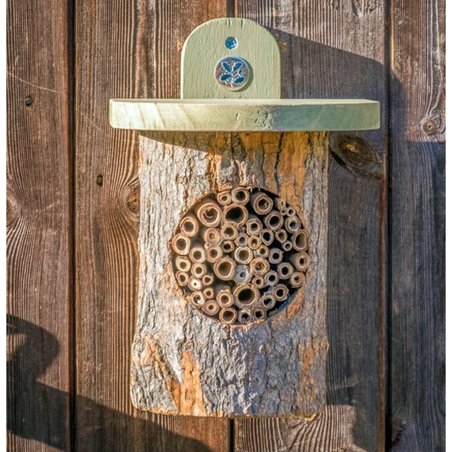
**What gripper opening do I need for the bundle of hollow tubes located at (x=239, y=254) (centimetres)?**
9 cm

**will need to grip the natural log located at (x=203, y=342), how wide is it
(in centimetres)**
12 cm

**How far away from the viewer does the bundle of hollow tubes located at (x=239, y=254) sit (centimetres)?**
73 cm

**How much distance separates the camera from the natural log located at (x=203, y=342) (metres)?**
0.73 m

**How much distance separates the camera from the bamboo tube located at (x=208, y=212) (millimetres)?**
731 mm

